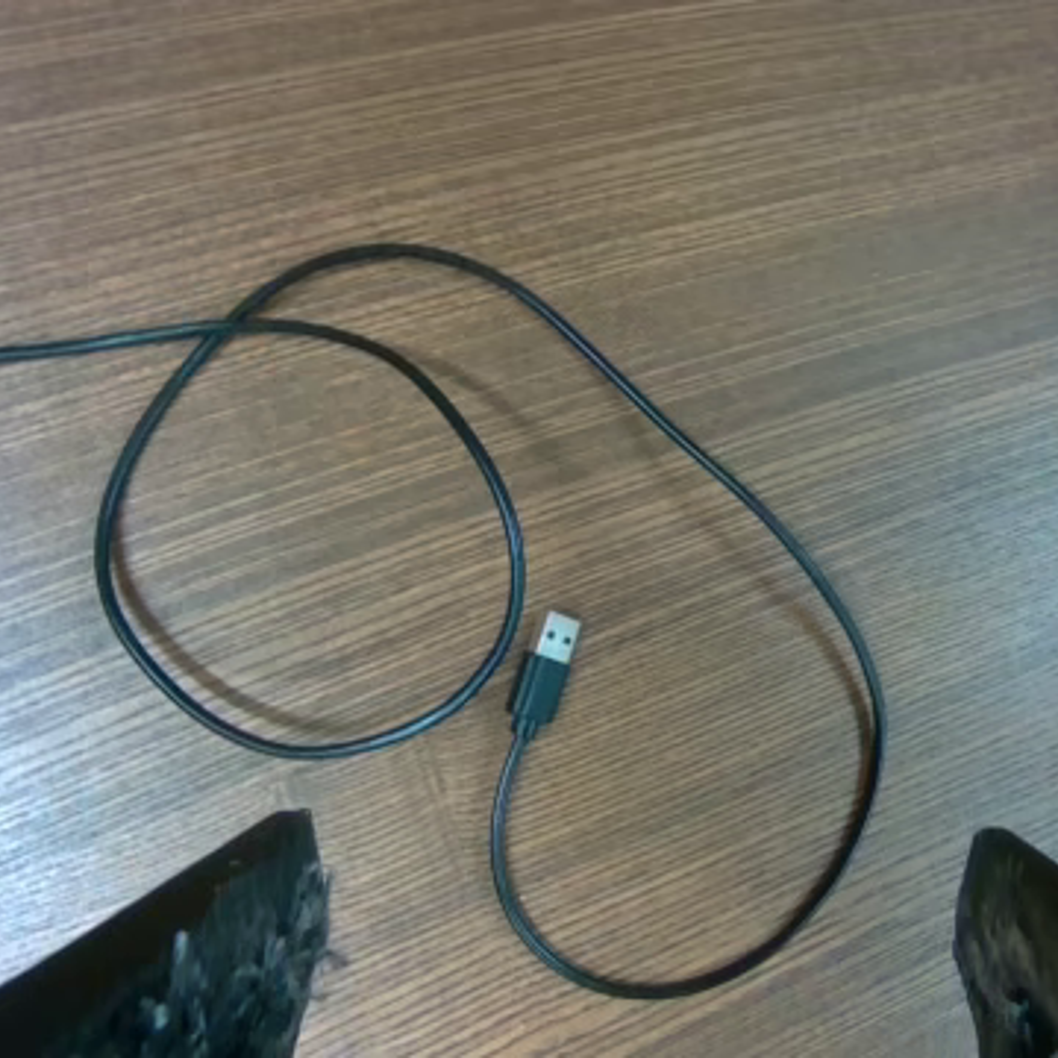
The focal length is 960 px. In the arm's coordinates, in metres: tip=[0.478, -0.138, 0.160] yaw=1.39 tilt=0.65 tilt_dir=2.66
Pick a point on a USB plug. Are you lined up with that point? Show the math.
USB plug: at (545, 662)
Where the gripper would land if lowered vertically: (508, 751)
Error right in the image ≈ 0.009 m
Error up in the image ≈ 0.024 m
Image right, in the arm's axes = (cos(yaw), sin(yaw)) = (cos(1.39), sin(1.39)) = (0.180, 0.984)
Image up, in the arm's axes = (-sin(yaw), cos(yaw)) = (-0.984, 0.180)
Move = error right · image right + error up · image up = 0.009 · (0.180, 0.984) + 0.024 · (-0.984, 0.180) = (-0.022, 0.013) m
Goal = tip + move = (0.478, -0.138) + (-0.022, 0.013) = (0.456, -0.125) m
Distance to move = √((-0.022)² + 0.013²) = 0.026 m
Lined up (within 0.02 m)? 0.026 ≥ 0.02, so no
